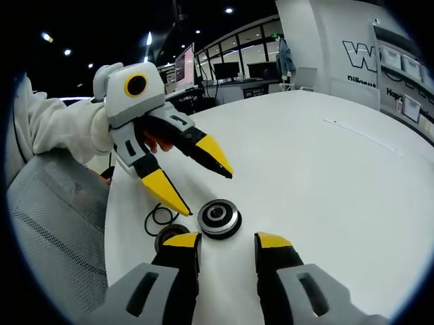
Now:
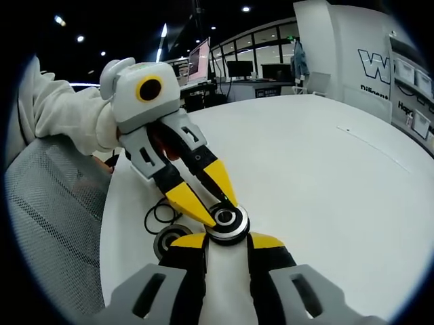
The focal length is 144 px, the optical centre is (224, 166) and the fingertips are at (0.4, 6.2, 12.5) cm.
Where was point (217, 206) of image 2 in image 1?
[210, 204]
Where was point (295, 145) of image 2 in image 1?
[282, 142]
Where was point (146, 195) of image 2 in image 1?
[144, 201]
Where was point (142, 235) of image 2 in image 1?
[142, 237]
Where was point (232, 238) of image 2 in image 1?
[224, 232]
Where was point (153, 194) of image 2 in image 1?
[151, 200]
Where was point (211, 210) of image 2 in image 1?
[205, 207]
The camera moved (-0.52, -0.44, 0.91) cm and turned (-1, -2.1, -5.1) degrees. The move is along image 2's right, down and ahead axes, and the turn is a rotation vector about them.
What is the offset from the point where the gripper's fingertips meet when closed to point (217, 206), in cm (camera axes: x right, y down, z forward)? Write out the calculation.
Match in image 1: (210, 204)
Lens distortion: small
With the camera's turn undone = (210, 204) rotated by (1, 2.1, 5.1) degrees = (212, 200)
Disparity in y = 200 - 206 = -6 px, too small to triangulate
Depth ~ 13.3 cm
Right of the camera ~ -0.6 cm
Down from the camera ~ 3.9 cm
From the fingertips = (right, down, depth) - fingertips = (-0.6, 3.9, 13.3) - (0.4, 6.2, 12.5) = (-1.0, -2.3, 0.8) cm
Between the fingers? no
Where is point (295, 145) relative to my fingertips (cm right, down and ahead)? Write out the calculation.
Match in image 1: (282, 142)
Lens distortion: small
With the camera's turn undone = (282, 142) rotated by (1, 2.1, 5.1) degrees = (290, 145)
Disparity in x = 290 - 295 = -5 px, too small to triangulate
Depth ~ 24.5 cm
Right of the camera ~ 13.4 cm
Down from the camera ~ -3.8 cm
From the fingertips = (right, down, depth) - fingertips = (13.4, -3.8, 24.5) - (0.4, 6.2, 12.5) = (13.0, -10.0, 12.0) cm
Between the fingers? no
